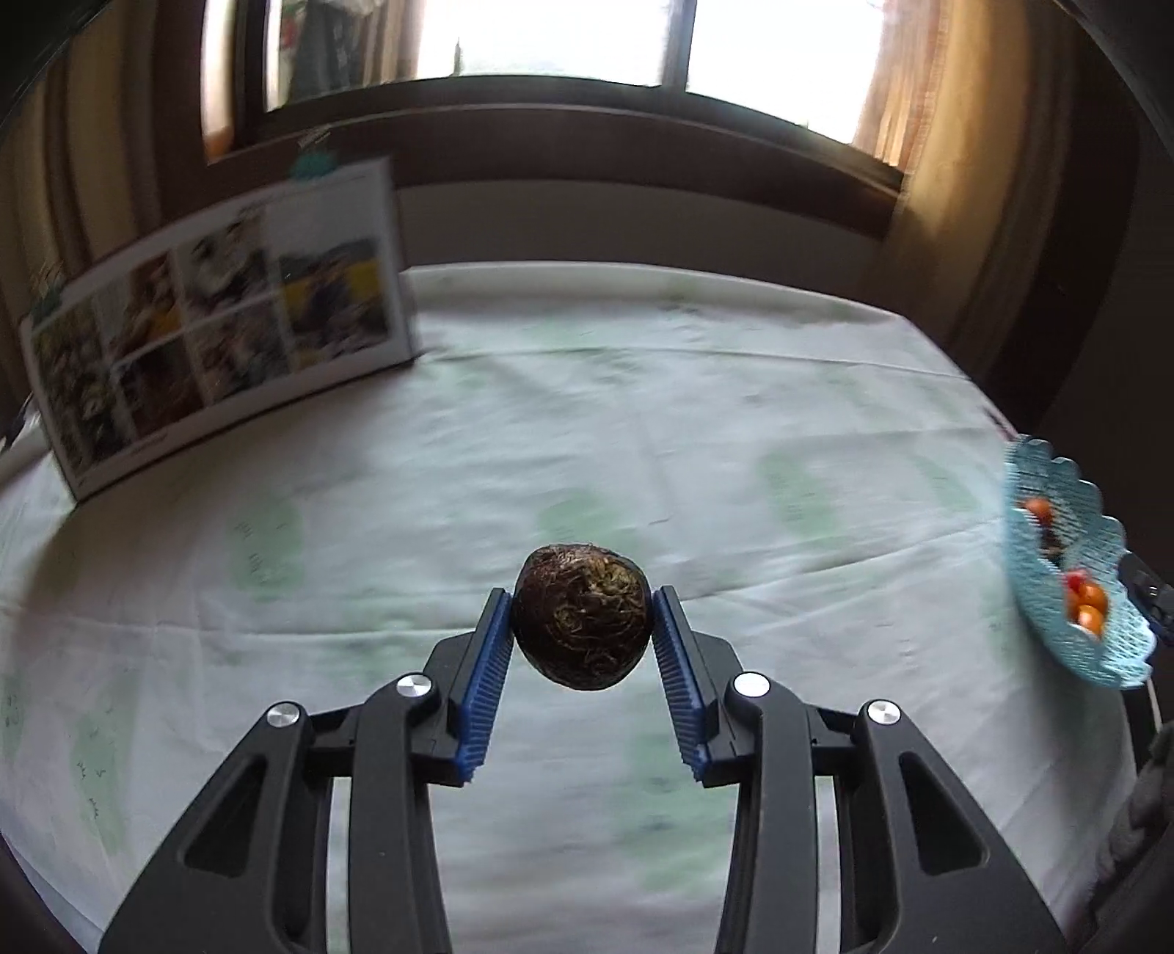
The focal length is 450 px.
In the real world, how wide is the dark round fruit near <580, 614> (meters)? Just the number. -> 0.035
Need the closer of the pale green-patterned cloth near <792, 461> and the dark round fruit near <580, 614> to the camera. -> dark round fruit
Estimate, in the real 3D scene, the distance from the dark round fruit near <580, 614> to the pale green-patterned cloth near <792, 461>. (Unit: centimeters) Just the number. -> 19.7
